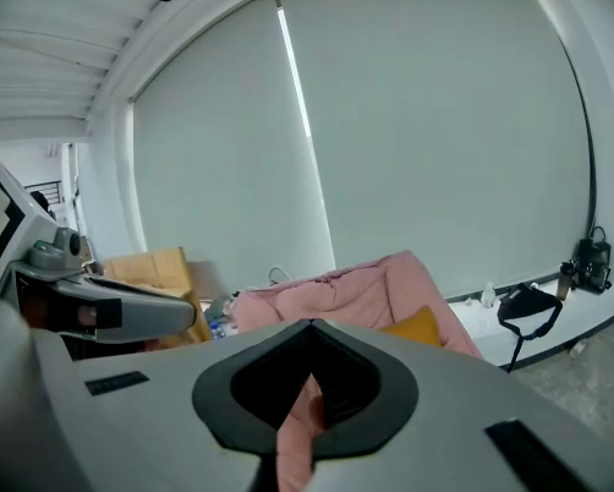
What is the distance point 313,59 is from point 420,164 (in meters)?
0.726

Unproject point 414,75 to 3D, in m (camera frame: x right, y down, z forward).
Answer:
(0.468, -0.744, 0.539)

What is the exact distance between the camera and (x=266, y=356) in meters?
0.071

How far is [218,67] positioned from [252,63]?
10.66 inches

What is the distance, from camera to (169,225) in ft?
4.297

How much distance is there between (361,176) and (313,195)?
0.259 metres

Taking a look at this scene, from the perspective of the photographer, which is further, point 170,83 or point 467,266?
point 170,83

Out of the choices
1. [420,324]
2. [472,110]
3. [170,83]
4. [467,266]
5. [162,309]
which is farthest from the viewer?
[170,83]

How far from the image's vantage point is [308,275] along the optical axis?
1.085 metres

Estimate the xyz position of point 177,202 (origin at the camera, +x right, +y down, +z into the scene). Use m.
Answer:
(-0.961, -0.302, 1.202)

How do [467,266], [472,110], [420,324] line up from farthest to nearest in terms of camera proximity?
[467,266], [472,110], [420,324]

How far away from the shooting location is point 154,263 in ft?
3.894

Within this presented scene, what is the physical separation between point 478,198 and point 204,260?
169.4 cm

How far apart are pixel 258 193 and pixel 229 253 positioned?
1.535 ft

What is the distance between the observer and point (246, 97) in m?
0.824

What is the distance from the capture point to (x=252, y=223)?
3.492ft

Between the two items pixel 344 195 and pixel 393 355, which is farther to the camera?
pixel 344 195

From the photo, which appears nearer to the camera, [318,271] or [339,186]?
[339,186]

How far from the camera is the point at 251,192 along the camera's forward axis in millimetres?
1001

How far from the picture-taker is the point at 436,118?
0.580m

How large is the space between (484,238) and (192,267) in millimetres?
1891

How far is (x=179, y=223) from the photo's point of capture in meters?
1.260

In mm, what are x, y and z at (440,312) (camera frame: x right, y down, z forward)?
(394, 208, 464)
